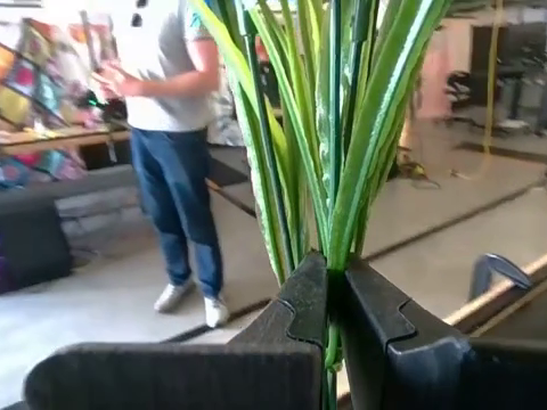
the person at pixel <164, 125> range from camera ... 1.50 meters
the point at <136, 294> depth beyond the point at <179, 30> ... 0.94 meters
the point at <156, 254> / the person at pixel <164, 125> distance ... 1.49 meters
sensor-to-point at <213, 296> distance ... 1.92 meters
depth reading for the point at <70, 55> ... 3.69 meters
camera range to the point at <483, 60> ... 4.67 meters
